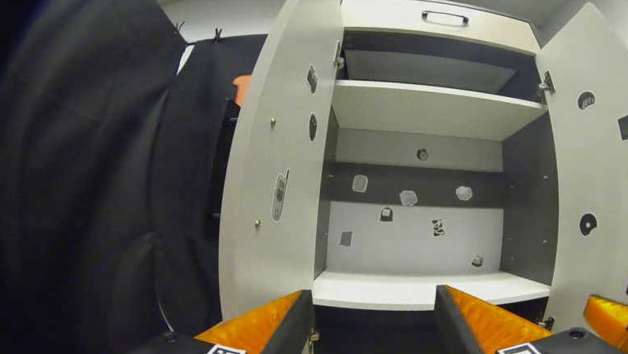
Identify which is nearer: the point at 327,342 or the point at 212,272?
the point at 327,342

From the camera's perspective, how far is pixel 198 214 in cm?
92.2

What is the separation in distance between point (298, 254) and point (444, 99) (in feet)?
1.386

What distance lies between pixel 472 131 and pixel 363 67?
13.90 inches

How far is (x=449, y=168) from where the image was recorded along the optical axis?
0.614 meters

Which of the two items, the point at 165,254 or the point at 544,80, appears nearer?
the point at 544,80

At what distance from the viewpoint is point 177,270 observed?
876 mm

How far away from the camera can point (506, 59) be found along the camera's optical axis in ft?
1.425

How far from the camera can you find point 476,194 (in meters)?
0.586

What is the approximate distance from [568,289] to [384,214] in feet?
1.567

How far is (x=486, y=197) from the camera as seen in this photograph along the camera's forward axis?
57.8cm

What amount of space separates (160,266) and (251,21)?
1.277 meters

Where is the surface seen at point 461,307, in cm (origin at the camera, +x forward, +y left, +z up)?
(10.6, -7.4, -8.1)

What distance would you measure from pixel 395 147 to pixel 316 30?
0.433 m

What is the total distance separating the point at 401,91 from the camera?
0.464m

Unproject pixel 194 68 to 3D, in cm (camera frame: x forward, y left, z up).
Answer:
(99.6, 56.8, 53.1)

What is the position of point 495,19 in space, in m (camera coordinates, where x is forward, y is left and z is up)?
(0.401, -0.406, 0.443)

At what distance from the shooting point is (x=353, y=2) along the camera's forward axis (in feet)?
1.584

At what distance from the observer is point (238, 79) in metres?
0.967

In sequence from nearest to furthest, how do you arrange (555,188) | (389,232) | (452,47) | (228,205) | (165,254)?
(228,205) < (555,188) < (452,47) < (389,232) < (165,254)

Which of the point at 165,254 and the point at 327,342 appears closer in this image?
the point at 327,342

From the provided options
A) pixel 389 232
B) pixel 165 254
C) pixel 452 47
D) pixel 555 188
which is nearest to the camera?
pixel 555 188

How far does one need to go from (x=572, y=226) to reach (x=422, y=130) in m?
0.447
